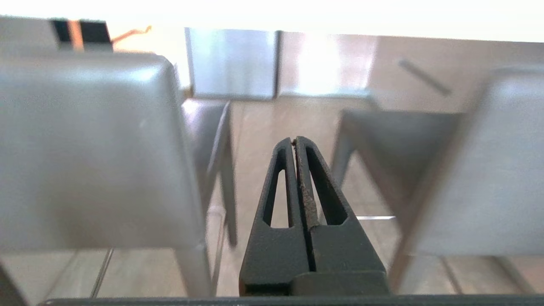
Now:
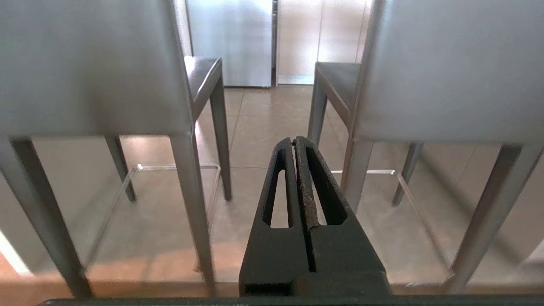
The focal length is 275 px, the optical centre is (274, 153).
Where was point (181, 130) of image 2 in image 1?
[190, 244]
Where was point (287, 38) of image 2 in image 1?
[291, 48]
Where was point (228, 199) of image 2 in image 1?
[234, 245]
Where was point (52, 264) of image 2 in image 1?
out of view
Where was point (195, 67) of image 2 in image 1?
[200, 119]
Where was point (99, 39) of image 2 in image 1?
[76, 154]
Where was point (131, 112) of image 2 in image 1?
[125, 229]
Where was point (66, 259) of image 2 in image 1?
out of view
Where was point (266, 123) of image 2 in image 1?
[270, 144]
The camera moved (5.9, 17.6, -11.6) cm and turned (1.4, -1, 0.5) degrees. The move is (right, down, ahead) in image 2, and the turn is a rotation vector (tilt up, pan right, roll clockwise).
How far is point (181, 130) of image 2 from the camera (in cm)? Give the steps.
In image 1: (190, 244)
Lens distortion: small
Corrected for the turn = (190, 244) rotated by (-1.4, 1, -0.5) degrees = (195, 252)
Parallax in y = 252 - 130 = 122 px
Pixels from centre = 252 - 153 = 99 px
Depth = (focal length × move down - pixels from centre × move ahead) / parallax = (275 × 17.6 - 99 × (-11.6)) / 122 = (4840 - (-1148.4)) / 122 = 5988.4 / 122 = 49.1 cm
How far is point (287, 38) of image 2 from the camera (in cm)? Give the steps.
In image 1: (291, 48)
Lens distortion: small
Corrected for the turn = (291, 48) rotated by (-1.4, 1, -0.5) degrees = (295, 55)
Parallax in y = 55 - 38 = 17 px
Pixels from centre = 55 - 153 = -98 px
Depth = (focal length × move down - pixels from centre × move ahead) / parallax = (275 × 17.6 - (-98) × (-11.6)) / 17 = (4840 - 1136.8) / 17 = 3703.2 / 17 = 217.8 cm
